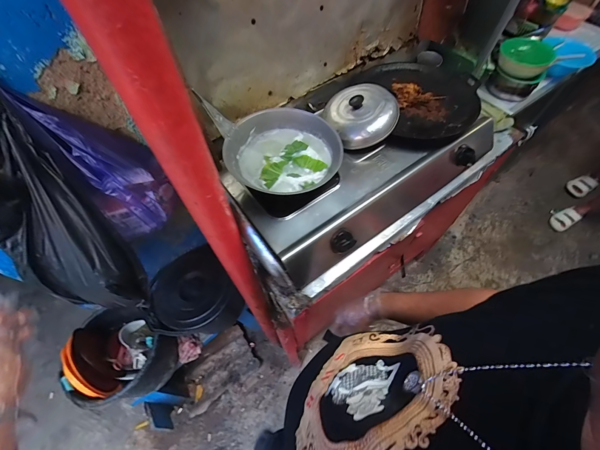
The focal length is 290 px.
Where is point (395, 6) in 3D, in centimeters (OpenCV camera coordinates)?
(26.0, -59.1, 77.9)

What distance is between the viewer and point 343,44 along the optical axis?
2.485ft

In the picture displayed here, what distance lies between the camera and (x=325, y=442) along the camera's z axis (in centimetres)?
27.0

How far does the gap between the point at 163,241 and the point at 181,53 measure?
62.9cm

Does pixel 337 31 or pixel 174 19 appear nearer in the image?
pixel 174 19

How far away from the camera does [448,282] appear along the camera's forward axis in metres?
1.449

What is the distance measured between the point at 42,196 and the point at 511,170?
2137 mm

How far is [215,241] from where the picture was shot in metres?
0.418

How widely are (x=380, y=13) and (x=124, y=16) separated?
0.800 meters

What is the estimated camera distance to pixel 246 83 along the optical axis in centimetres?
66.2

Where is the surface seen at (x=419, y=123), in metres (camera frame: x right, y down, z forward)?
(0.300, -0.255, 0.722)

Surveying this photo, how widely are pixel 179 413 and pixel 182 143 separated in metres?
1.416

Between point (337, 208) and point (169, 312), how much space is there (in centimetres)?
65.7

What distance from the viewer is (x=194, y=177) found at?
0.298m

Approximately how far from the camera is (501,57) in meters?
0.811

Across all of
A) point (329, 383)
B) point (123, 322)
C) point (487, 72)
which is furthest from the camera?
point (123, 322)

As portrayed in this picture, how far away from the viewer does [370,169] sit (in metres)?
0.704

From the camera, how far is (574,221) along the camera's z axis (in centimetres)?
147.7

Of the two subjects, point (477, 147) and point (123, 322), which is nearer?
point (477, 147)

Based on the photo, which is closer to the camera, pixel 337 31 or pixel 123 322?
pixel 337 31

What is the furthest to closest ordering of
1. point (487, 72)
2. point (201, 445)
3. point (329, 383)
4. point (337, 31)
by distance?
1. point (201, 445)
2. point (487, 72)
3. point (337, 31)
4. point (329, 383)

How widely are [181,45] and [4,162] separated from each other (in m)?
0.364

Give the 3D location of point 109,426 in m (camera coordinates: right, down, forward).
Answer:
(-0.828, 0.876, 1.251)
